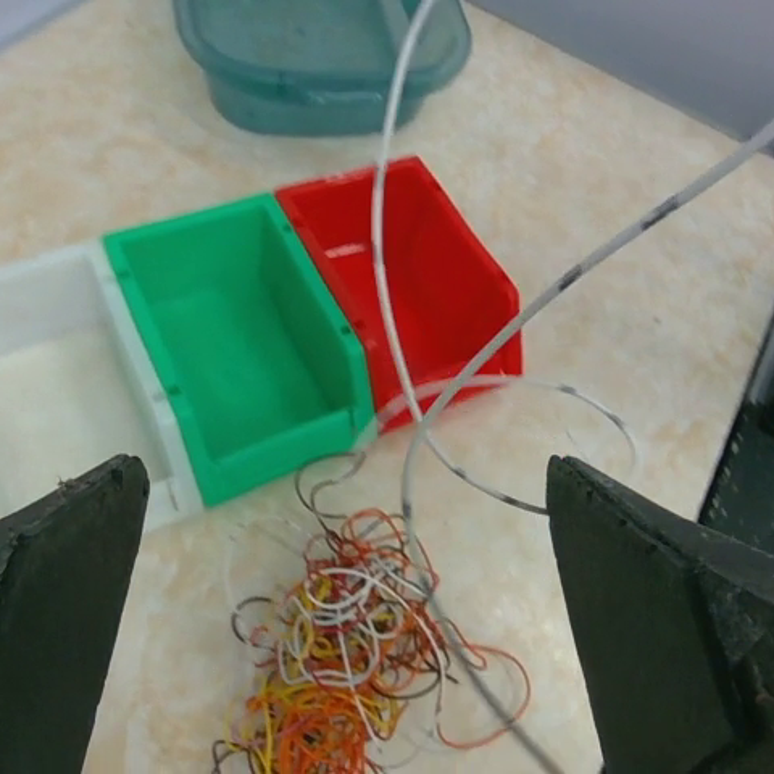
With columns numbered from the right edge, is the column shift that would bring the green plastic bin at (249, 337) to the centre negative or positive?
negative
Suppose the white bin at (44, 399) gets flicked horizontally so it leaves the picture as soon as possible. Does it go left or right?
left
